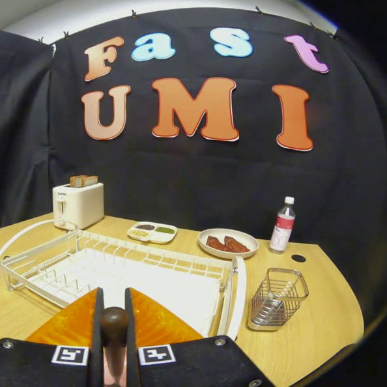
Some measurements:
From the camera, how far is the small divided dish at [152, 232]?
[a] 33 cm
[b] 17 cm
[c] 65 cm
c
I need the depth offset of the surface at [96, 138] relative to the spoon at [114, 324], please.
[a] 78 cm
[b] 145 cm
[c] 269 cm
a
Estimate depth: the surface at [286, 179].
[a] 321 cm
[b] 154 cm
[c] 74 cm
c
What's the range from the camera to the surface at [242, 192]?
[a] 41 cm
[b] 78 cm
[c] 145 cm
b
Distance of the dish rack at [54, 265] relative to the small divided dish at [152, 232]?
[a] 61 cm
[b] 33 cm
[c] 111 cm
b
